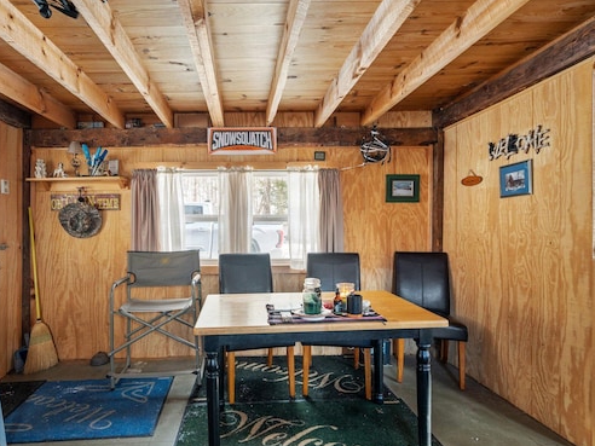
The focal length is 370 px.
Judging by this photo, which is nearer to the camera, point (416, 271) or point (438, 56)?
point (438, 56)

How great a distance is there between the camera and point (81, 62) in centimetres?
228

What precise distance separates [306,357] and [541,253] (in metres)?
1.67

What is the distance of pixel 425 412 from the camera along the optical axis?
202 cm

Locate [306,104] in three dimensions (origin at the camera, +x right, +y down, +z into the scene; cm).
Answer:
(7, -107, 333)

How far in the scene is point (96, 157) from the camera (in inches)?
123

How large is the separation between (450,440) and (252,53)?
2603 mm

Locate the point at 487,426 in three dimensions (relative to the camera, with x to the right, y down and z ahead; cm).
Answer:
(117, 125, 241)

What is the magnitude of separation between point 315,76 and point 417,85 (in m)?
0.72

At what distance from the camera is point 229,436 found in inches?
85.1

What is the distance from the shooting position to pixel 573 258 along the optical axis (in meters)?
2.20

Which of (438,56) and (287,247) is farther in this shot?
(287,247)

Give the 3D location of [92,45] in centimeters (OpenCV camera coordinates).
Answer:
(-122, -106, 207)

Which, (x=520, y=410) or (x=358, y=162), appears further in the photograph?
(x=358, y=162)

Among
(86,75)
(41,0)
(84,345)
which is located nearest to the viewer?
(41,0)

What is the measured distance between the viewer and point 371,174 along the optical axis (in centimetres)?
356

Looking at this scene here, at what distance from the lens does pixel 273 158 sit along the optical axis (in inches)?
136

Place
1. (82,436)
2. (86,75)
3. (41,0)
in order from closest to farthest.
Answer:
1. (41,0)
2. (82,436)
3. (86,75)

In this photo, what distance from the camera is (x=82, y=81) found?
241cm

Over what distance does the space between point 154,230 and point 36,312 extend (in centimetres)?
130

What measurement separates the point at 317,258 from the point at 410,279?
83 cm

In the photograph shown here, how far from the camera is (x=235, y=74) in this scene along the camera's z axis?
8.48 ft

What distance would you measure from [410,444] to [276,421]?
2.60 ft
